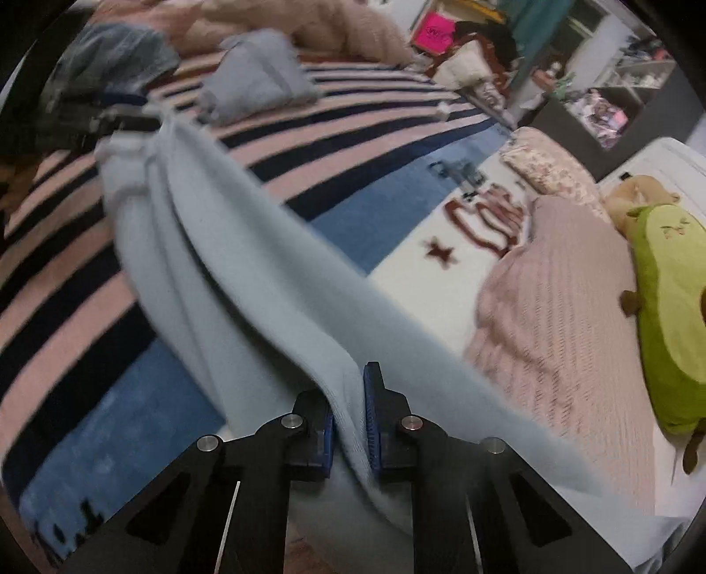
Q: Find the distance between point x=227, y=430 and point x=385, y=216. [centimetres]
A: 22.4
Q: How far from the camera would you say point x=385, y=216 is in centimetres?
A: 25.3
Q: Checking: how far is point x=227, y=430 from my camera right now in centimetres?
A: 12.8
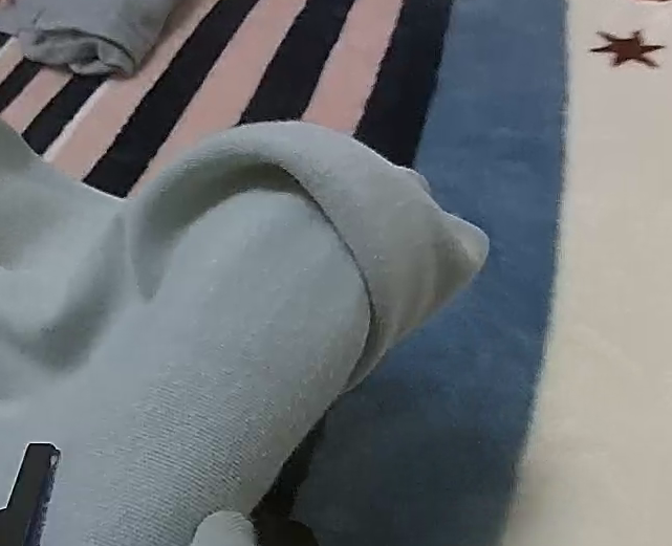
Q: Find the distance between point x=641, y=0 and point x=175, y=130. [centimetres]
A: 28.5
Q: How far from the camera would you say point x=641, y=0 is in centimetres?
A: 32.8
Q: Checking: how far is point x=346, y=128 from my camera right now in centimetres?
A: 30.5
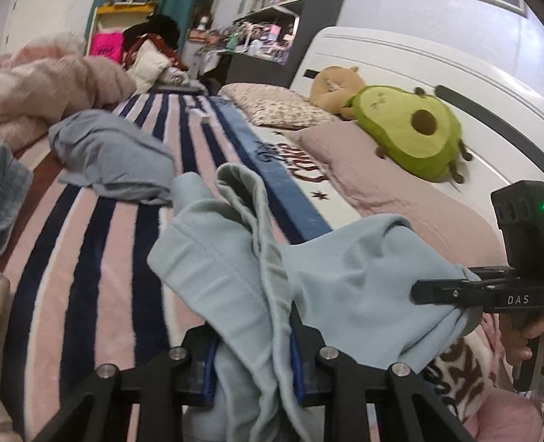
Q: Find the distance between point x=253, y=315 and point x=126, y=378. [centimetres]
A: 5.5
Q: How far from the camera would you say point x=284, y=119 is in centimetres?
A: 82.4
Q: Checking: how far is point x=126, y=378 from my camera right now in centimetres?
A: 5.8
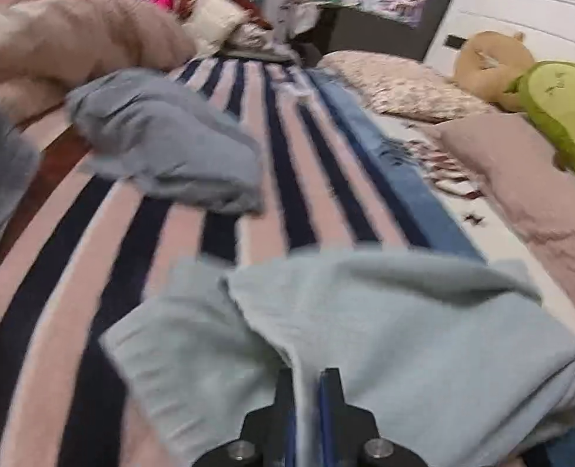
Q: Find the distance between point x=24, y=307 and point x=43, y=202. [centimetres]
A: 15.2
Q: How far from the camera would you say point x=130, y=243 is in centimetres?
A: 28.2
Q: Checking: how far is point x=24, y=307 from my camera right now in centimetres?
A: 20.0
